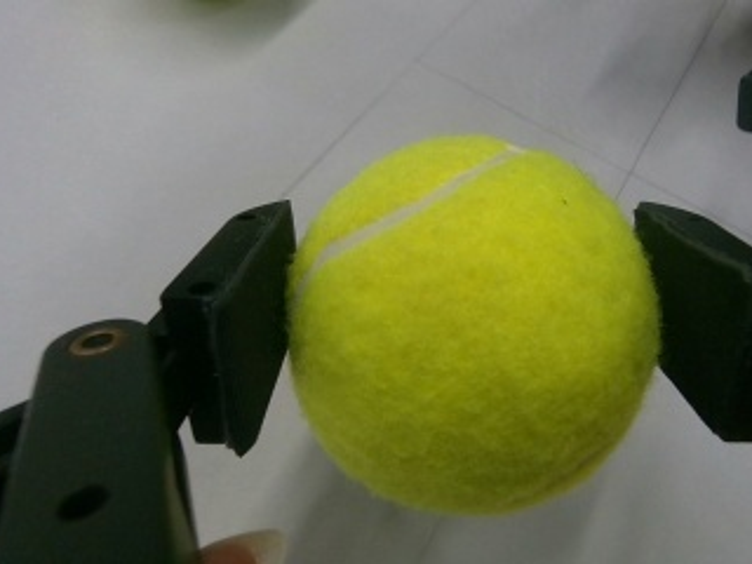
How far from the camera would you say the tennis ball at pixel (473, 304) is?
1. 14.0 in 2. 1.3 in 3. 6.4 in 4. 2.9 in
4.
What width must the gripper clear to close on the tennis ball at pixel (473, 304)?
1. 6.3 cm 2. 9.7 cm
1.
